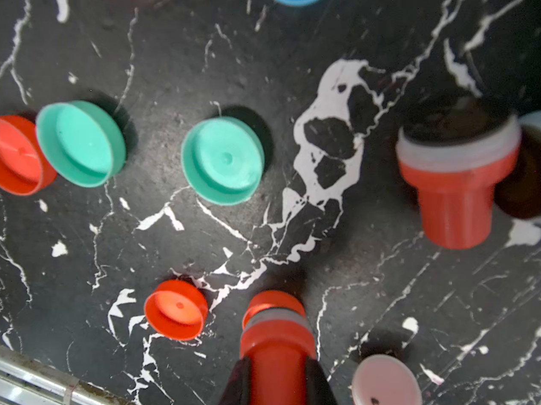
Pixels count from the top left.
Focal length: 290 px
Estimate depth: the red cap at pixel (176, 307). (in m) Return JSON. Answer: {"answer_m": 0.129}
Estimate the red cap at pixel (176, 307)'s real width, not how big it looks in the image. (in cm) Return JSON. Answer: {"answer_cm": 2.6}
